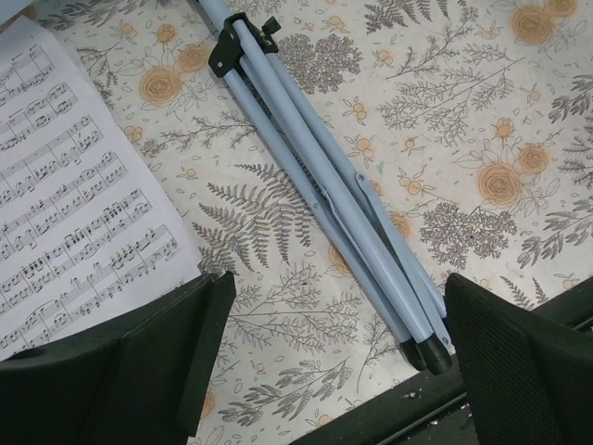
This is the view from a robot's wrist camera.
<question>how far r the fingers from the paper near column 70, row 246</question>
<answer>approx. 0.296 m</answer>
